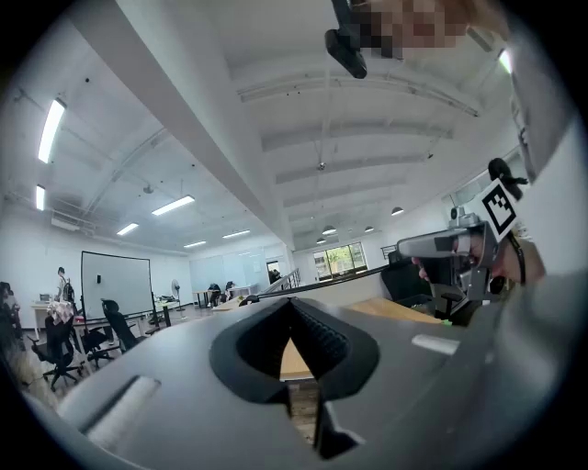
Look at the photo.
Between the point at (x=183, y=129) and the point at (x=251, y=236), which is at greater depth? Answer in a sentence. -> The point at (x=251, y=236) is further.
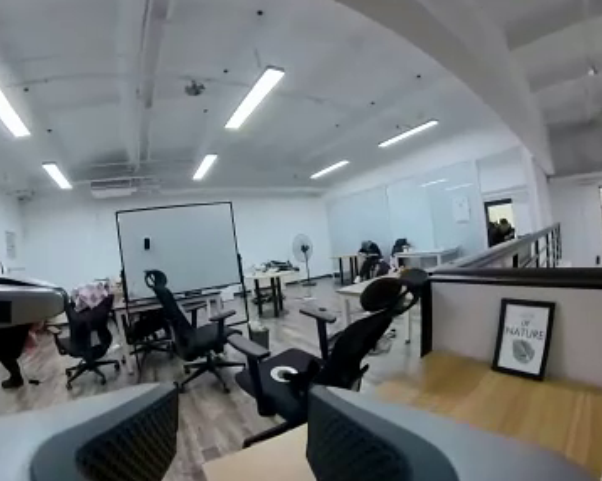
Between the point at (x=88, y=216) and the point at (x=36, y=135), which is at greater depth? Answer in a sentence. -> The point at (x=88, y=216) is further.
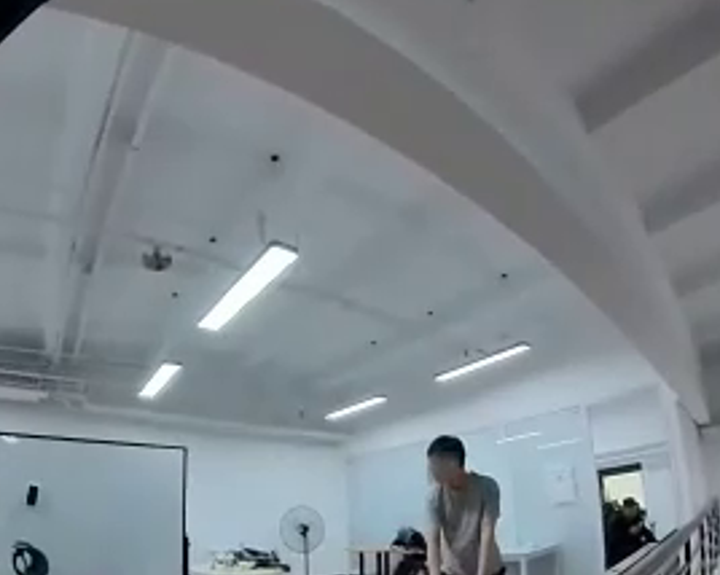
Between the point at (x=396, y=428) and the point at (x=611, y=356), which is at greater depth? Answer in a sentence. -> The point at (x=396, y=428) is further.
